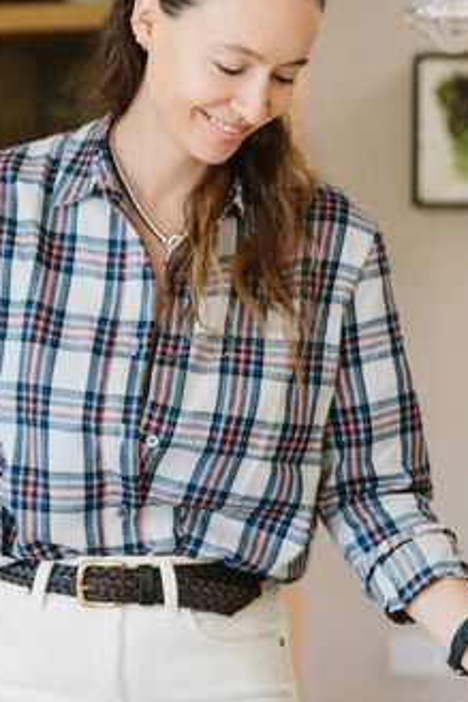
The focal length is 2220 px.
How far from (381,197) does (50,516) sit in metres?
2.39

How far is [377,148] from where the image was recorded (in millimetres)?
4324

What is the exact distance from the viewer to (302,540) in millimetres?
2071

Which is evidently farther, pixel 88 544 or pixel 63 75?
pixel 63 75

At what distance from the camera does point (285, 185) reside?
6.95 ft

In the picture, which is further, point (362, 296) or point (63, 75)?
point (63, 75)

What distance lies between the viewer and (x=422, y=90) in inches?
168

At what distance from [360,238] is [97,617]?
45 centimetres

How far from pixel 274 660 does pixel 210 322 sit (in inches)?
12.8

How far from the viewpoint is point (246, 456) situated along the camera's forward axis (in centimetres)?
206

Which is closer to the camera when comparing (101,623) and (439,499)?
(101,623)

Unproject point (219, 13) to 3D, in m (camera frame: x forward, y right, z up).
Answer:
(1.95, -0.01, 0.29)

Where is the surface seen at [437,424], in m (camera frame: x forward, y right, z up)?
(4.29, 0.39, -0.14)

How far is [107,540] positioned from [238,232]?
32 centimetres

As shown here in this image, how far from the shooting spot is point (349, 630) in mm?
4382

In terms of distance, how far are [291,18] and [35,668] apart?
0.63m

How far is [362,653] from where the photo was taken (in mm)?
4377

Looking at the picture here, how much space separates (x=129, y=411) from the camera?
6.72 ft

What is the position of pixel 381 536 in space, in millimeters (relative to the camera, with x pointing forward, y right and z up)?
(2091, 139, -175)

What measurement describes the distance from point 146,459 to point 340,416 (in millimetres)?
210

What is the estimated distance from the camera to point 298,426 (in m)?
2.09
